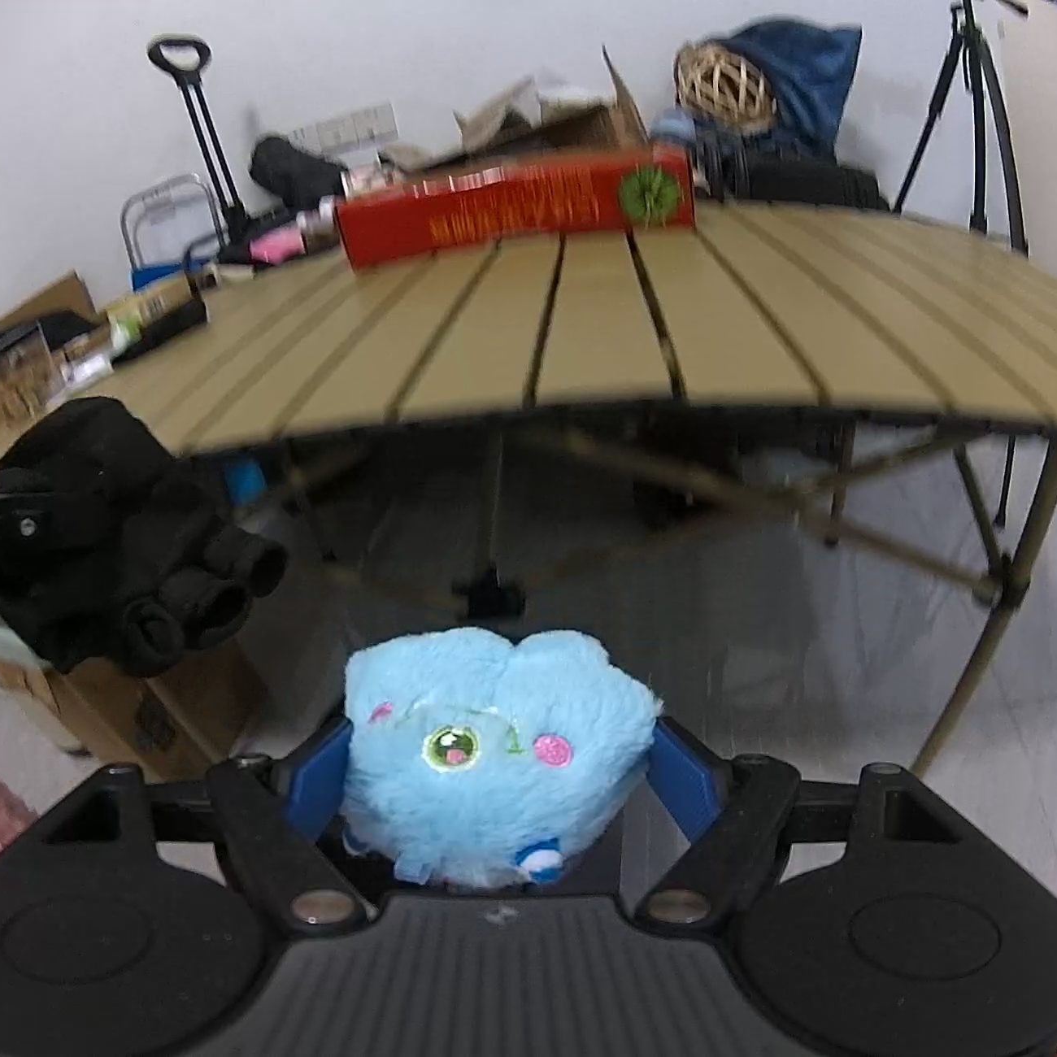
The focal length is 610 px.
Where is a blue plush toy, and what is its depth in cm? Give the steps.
Position in the image: (495, 732)
Edge pixels: (348, 753), (645, 764)
Span in the image = √((645 - 348)² + (764 - 753)²) = 297 px
True span ≈ 6.4 cm
Depth = focal length × true span / span in the image = 610 × 6.4 / 297 = 13.1 cm
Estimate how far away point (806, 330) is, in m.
0.256
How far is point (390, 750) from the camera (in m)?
0.121
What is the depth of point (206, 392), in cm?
33.8
